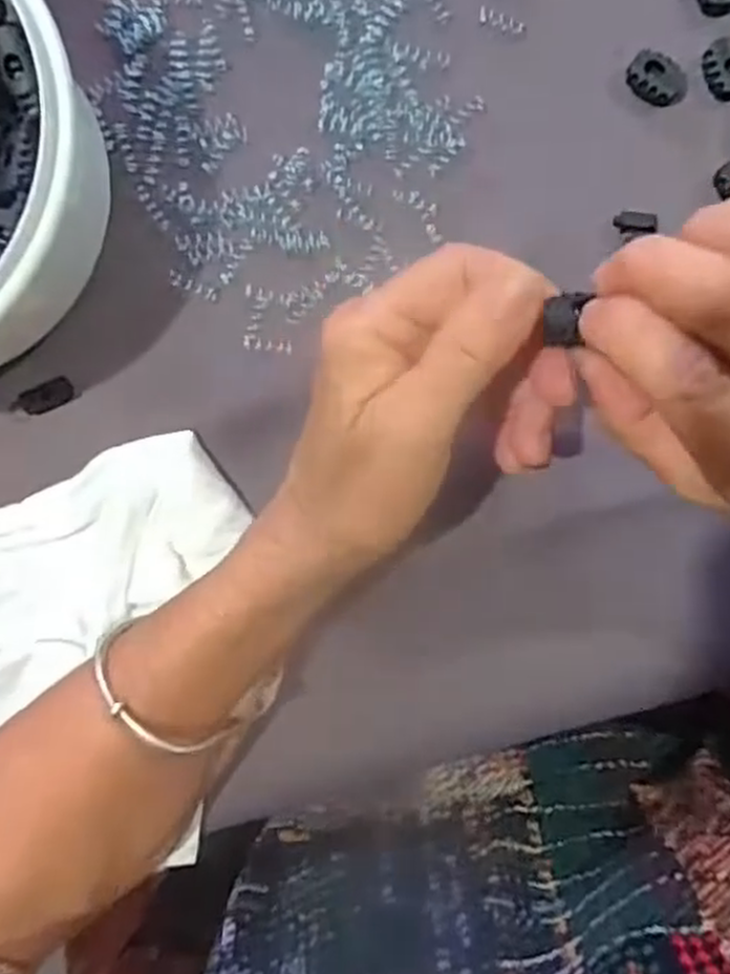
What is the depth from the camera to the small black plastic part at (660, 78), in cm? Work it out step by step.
Opposite edges: (625, 79), (687, 79)
Physical size across the view ≈ 2.4 cm
Size in the image = 687 − 625 = 62 px
Focal length ≈ 790 px
Depth = focal length × physical size / size in the image = 790 × 2.4 / 62 = 30.6 cm
